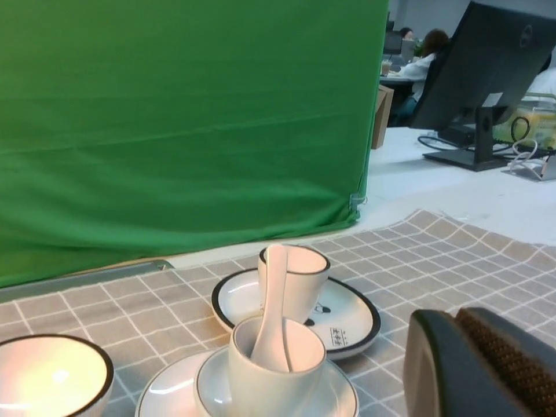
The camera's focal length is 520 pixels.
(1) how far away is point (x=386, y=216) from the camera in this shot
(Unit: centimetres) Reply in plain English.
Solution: Point (x=386, y=216) has a depth from the camera of 100.0 centimetres.
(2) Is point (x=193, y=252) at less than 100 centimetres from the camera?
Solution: Yes
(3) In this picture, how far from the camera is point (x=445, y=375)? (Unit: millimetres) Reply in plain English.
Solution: The distance between the lens and point (x=445, y=375) is 92 millimetres.
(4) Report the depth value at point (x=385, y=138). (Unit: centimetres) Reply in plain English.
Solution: Along the camera's viewing axis, point (x=385, y=138) is 173.3 centimetres out.
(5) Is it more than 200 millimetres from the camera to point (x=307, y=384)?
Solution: Yes
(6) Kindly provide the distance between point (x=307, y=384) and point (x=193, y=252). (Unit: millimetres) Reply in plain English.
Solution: distance from point (x=307, y=384) to point (x=193, y=252) is roughly 391 millimetres
